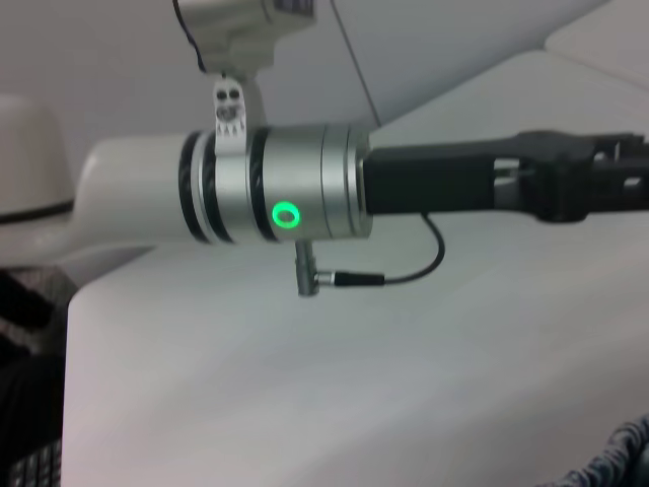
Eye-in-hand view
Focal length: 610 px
[INFO] the surface at x=91, y=448-the surface at x=106, y=76 closer to camera: The surface at x=91, y=448.
[INFO] the surface at x=121, y=83 z-depth: 23.3 inches.
[INFO] camera depth of the surface at x=527, y=220: 18.8 inches.
[INFO] the surface at x=625, y=118 distance to camera: 20.8 inches.
[INFO] the surface at x=449, y=99 → the surface at x=91, y=448 length: 18.9 inches.
[INFO] closest to lens, the surface at x=600, y=415 or the surface at x=449, y=99: The surface at x=600, y=415.
